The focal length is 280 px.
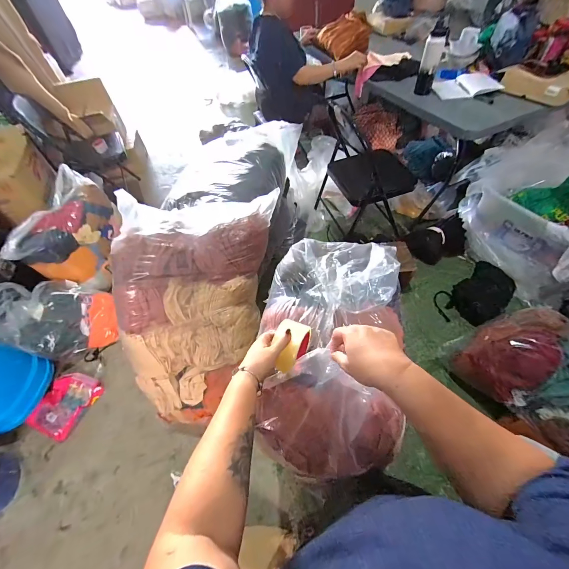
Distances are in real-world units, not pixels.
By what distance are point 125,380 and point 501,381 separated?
168.5 centimetres

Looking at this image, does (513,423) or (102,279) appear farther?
(102,279)

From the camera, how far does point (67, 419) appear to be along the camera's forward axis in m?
1.266

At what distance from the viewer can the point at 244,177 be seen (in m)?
1.244

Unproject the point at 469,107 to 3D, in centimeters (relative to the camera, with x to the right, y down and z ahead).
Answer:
(92.4, -88.4, 137.4)

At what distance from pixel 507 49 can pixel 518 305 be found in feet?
4.417

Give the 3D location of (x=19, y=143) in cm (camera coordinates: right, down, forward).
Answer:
(-161.1, -85.9, 167.2)

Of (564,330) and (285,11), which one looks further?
(285,11)

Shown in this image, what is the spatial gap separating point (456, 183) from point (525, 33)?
728mm

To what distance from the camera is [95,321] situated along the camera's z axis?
4.979ft

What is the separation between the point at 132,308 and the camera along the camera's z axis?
945mm

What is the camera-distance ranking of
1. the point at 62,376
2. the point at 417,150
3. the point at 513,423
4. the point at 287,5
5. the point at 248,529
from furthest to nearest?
the point at 417,150 > the point at 287,5 > the point at 62,376 > the point at 513,423 > the point at 248,529

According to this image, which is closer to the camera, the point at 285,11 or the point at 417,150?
the point at 285,11

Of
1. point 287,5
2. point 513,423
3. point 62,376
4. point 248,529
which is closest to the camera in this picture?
point 248,529

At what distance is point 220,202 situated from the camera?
1.147 m

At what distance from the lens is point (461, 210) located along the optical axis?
1.696m

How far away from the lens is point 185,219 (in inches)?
41.57

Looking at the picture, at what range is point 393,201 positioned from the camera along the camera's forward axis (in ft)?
6.184

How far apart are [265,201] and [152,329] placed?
0.607 m

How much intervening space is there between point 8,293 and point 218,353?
1196mm

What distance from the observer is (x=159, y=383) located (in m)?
1.043

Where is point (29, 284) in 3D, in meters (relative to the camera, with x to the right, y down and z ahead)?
(-1.292, 0.001, 1.391)

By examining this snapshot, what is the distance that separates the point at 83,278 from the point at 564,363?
2290 millimetres
